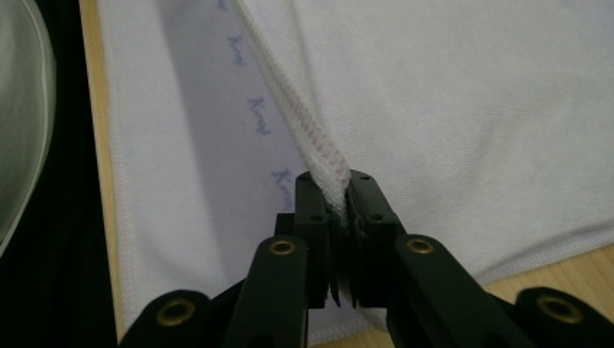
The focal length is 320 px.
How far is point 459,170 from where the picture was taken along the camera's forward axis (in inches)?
7.26

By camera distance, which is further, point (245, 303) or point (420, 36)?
point (420, 36)

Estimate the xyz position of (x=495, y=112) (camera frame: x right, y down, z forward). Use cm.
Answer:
(12.2, -3.9, 20.1)

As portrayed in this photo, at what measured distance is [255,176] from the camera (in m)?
0.18

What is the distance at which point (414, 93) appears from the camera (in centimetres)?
20.3

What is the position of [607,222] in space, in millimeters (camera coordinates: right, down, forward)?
(175, 28, 182)

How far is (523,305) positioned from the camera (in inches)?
2.52

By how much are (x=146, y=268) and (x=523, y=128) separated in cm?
23.7

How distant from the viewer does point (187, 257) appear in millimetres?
162

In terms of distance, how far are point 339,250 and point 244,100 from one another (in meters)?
0.13

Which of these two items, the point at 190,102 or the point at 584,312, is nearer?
the point at 584,312

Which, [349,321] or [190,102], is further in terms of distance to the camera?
[190,102]

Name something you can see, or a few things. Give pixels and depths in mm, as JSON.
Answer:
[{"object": "towel", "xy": [448, 93], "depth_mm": 205}]

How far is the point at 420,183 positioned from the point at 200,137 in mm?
132

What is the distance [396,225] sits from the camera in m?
0.08

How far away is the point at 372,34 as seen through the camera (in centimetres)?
21.5

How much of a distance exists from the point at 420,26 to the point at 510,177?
0.391 feet

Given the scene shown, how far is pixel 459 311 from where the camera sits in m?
0.06
